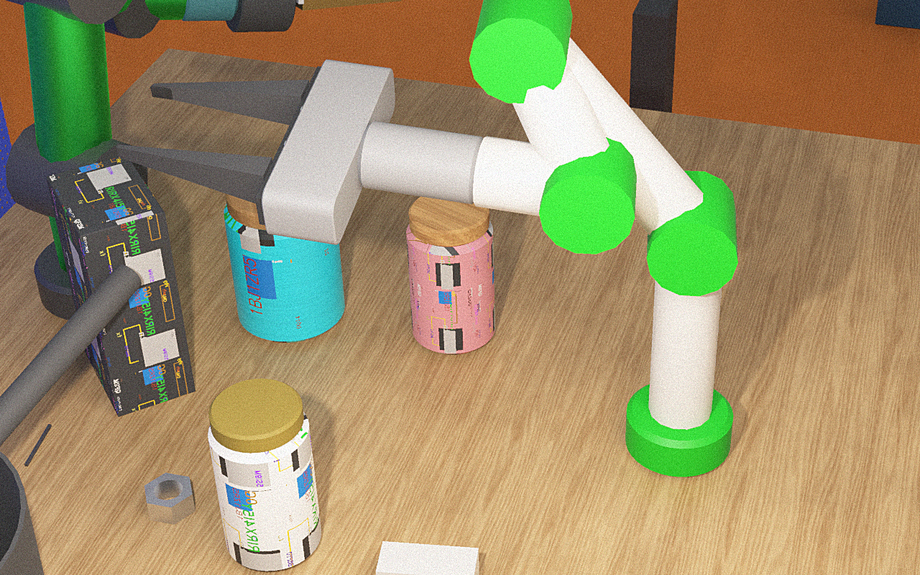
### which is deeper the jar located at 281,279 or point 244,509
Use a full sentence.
Between the jar located at 281,279 and point 244,509, the one lying at greater depth is the jar located at 281,279.

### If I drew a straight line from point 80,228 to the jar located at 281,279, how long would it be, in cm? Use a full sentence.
The segment joining point 80,228 and the jar located at 281,279 has a length of 17.6 centimetres.

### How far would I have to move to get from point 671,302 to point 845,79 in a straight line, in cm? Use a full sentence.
Taking depth into account, point 671,302 and point 845,79 are 234.4 centimetres apart.

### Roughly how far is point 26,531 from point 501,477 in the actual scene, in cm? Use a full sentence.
Going straight from point 26,531 to point 501,477 covers 34.3 centimetres.

